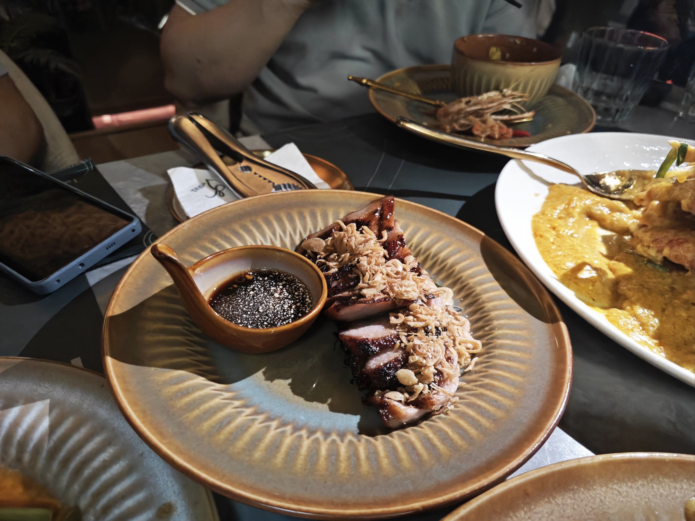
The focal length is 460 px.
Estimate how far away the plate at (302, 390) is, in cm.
26.5
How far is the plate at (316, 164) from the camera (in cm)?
37.8
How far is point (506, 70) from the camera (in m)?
0.522
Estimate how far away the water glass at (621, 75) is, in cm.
53.3
